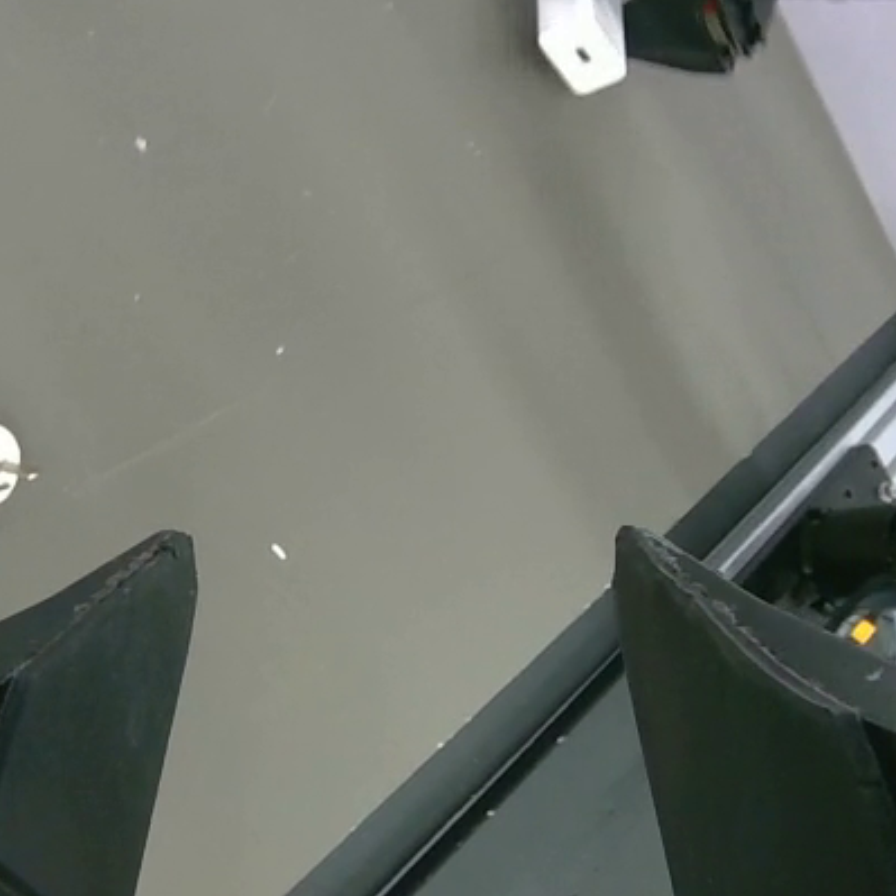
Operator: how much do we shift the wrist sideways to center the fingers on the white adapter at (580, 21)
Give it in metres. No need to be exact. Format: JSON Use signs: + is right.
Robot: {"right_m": 0.09}
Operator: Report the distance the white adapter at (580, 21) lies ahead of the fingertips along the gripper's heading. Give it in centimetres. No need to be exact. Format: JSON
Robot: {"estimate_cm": 37}
